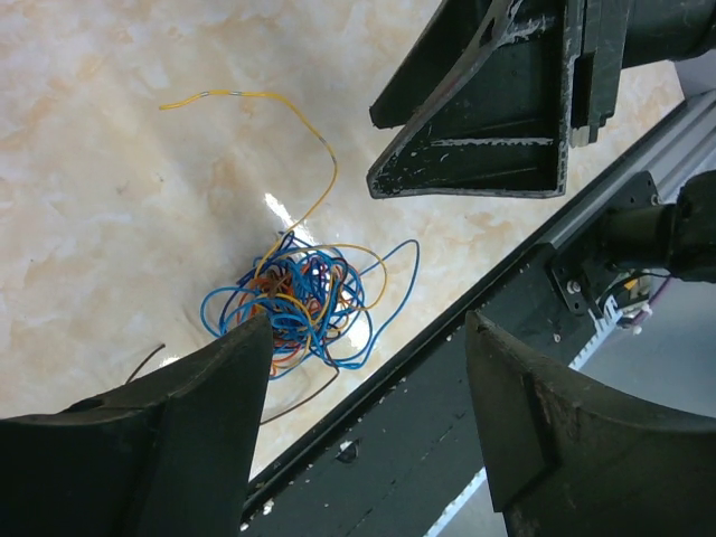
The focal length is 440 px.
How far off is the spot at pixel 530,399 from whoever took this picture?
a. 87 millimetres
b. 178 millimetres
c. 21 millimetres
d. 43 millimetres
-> a. 87 millimetres
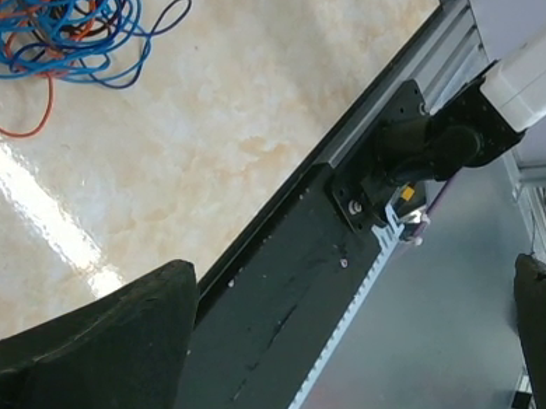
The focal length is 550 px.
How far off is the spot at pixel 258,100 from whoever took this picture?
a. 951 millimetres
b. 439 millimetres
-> b. 439 millimetres
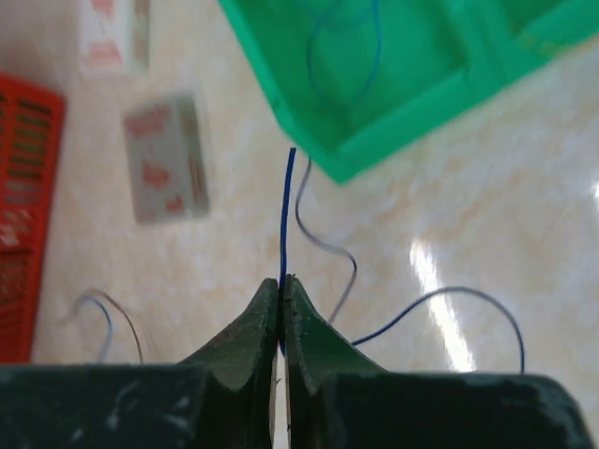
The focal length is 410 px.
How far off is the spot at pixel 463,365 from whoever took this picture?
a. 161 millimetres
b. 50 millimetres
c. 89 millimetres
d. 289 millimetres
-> d. 289 millimetres
